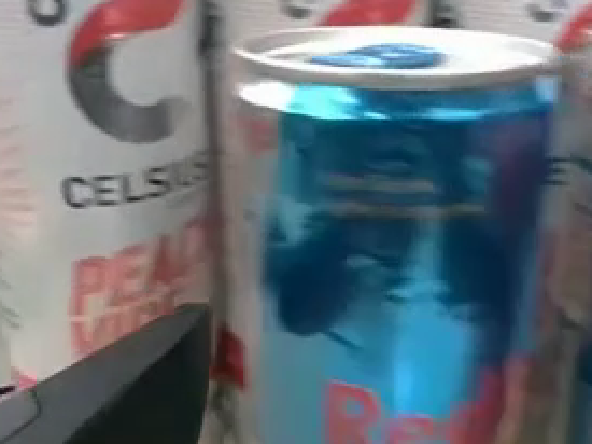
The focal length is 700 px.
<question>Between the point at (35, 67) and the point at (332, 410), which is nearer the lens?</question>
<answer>the point at (332, 410)</answer>
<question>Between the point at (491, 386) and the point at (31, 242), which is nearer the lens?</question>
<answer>the point at (491, 386)</answer>
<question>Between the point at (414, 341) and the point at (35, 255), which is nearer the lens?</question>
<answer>the point at (414, 341)</answer>
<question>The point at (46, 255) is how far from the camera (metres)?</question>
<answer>0.164 meters</answer>
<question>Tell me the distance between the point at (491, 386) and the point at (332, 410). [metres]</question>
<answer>0.028 meters</answer>
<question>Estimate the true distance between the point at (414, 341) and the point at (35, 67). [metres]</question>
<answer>0.096 meters</answer>
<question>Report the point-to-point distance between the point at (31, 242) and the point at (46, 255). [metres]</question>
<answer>0.005 meters</answer>
